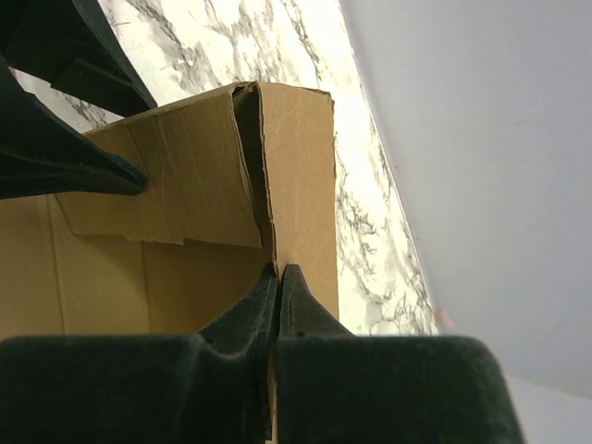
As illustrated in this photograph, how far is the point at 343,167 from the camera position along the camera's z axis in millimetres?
453

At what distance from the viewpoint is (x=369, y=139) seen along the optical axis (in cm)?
48.9

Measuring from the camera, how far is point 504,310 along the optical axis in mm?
546

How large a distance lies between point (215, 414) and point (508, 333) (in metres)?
0.637

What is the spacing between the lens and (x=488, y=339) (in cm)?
59.7

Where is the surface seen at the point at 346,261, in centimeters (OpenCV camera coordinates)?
(6.0, 4.6, 45.9)

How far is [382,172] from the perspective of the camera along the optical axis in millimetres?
512

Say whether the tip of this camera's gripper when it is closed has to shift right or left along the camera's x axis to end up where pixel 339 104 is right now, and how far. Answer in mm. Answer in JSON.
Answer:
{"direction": "right", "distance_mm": 55}

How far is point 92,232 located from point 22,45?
0.392 ft

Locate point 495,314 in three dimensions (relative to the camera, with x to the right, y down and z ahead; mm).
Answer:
(306, 139, 560)

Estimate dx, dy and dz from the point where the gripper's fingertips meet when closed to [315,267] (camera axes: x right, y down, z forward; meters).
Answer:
(0.013, 0.000, 0.013)

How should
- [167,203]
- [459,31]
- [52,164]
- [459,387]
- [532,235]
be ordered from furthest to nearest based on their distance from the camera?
[532,235]
[459,31]
[167,203]
[52,164]
[459,387]

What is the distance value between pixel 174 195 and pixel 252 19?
269 millimetres

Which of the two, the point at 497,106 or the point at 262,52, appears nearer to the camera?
the point at 262,52

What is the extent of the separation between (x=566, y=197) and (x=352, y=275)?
261 millimetres

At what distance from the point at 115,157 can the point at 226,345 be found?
4.51 inches

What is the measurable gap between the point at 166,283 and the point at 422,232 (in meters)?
0.421

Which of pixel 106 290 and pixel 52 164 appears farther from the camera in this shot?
pixel 106 290

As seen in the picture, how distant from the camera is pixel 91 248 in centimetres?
25.2

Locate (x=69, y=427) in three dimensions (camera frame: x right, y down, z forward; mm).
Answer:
(-18, 16, 28)

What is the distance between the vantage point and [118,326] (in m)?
0.266

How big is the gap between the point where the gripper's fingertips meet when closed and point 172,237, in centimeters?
6.4

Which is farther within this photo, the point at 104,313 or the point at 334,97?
the point at 334,97

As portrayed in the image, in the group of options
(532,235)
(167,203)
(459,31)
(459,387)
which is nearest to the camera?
(459,387)

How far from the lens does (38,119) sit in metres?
0.105

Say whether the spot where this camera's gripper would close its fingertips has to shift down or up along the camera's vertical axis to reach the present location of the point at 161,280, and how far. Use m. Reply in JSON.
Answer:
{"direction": "down", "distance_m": 0.021}

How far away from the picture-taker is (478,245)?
20.25 inches
